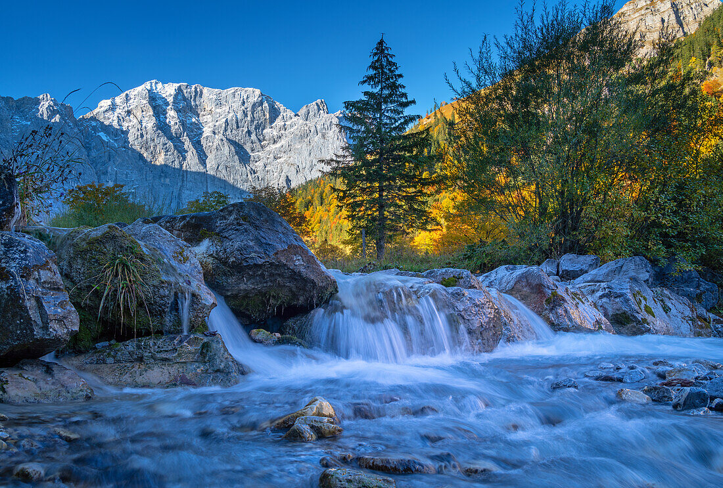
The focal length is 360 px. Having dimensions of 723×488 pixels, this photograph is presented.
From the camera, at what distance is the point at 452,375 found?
519 centimetres

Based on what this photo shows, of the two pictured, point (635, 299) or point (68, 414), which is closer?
point (68, 414)

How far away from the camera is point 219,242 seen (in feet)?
20.3

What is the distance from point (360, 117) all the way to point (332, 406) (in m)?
18.8

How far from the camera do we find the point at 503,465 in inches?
102

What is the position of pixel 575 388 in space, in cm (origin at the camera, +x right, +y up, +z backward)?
(263, -178, -447)

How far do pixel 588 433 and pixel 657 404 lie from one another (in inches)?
45.5

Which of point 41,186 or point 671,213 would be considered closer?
point 41,186

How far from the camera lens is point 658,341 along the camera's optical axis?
7.58 meters

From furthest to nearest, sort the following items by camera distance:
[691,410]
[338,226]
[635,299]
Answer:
1. [338,226]
2. [635,299]
3. [691,410]

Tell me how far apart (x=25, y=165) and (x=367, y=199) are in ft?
53.6

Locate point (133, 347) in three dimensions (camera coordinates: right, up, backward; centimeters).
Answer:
(-259, -117, -412)

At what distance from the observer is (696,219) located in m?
9.72

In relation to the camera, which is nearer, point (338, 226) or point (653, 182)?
point (653, 182)

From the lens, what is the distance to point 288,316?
710 cm

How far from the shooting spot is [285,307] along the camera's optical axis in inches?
269

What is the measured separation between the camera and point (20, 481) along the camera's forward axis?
1.94 meters

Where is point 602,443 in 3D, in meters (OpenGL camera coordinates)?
(2.02, -1.67, -3.04)

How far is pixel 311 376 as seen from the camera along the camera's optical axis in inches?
197

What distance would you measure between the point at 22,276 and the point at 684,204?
14499mm

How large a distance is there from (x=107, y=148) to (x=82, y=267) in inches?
98.6

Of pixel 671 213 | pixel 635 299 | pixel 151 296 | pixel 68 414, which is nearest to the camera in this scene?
pixel 68 414

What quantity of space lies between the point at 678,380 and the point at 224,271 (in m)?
6.46
